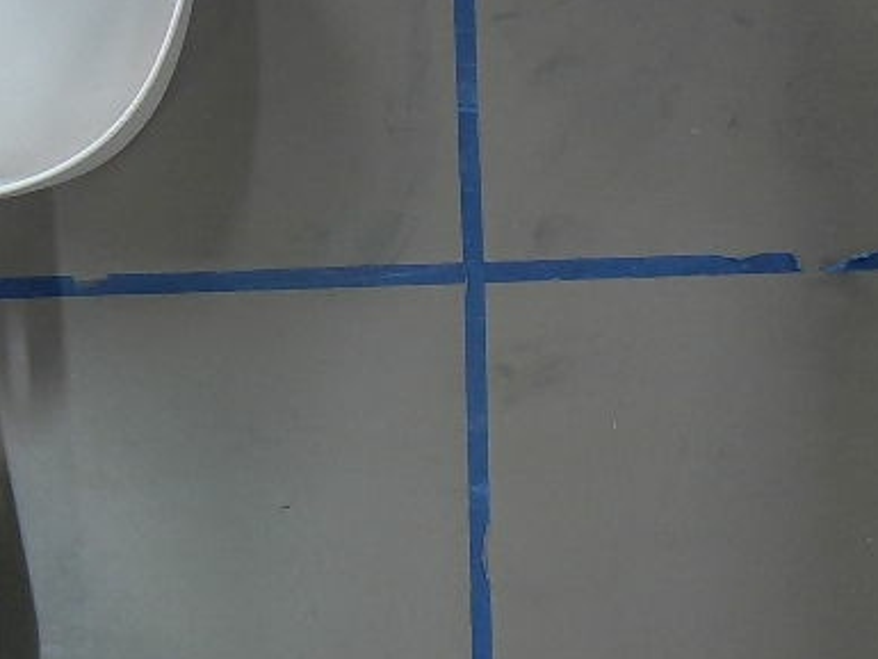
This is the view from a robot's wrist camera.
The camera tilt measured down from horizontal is 86 deg.
